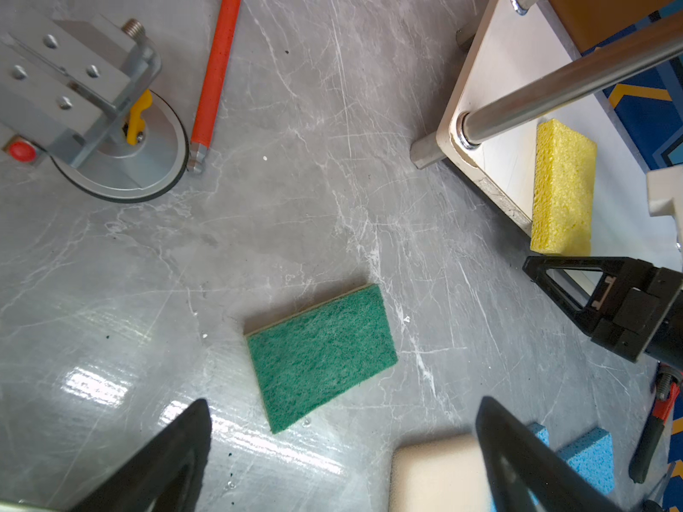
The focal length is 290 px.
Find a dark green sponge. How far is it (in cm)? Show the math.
Location: (322, 355)
Edges: (257, 382), (390, 332)
Size in the image = sqrt((390 - 257)**2 + (382 - 332)**2) = 142 px
True size ~ 11.2 cm
Distance = focal length * true size / size in the image = 290 * 11.2 / 142 = 22.9 cm
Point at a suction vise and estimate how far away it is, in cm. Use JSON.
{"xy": [78, 102], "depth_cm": 11.1}
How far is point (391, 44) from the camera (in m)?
0.29
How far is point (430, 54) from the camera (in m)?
0.31
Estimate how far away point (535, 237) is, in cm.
27.1
